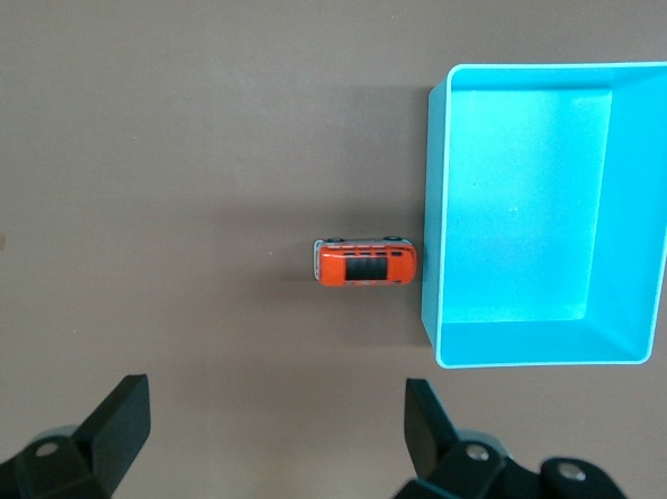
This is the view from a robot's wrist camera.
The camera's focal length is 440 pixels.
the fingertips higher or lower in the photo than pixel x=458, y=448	higher
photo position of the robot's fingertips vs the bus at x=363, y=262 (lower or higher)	lower
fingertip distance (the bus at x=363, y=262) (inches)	13.6
